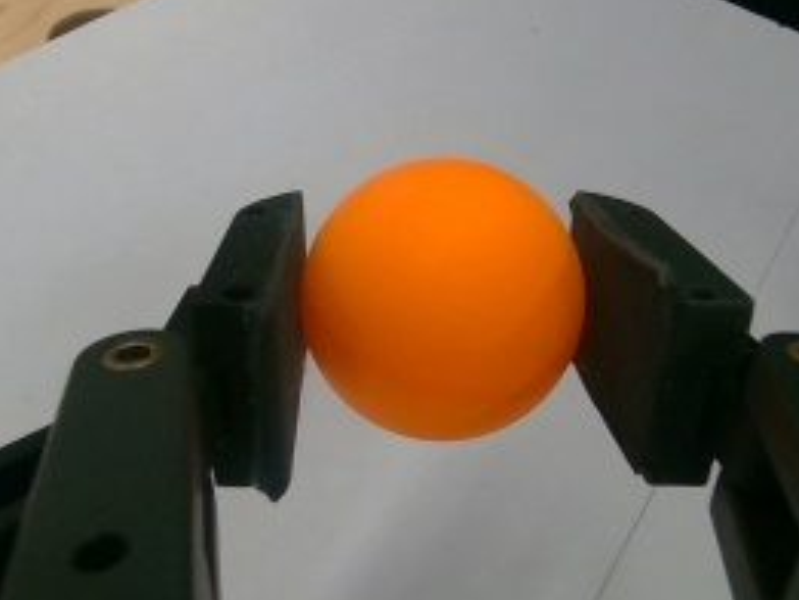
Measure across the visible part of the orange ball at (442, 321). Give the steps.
Real span ≈ 4.4 cm
Edge pixels: (442, 160), (442, 439)
Span in pixels = 439 - 160 = 279 px
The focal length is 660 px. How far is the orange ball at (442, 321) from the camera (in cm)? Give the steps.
Distance from the camera = focal length × real span / span in pixels = 660 × 4.4 / 279 = 10.4 cm
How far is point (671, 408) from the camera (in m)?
0.086
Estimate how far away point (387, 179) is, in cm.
10.6
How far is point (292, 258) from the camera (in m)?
0.101
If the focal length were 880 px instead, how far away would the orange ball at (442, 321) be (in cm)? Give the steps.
Distance from the camera = focal length × real span / span in pixels = 880 × 4.4 / 279 = 13.9 cm
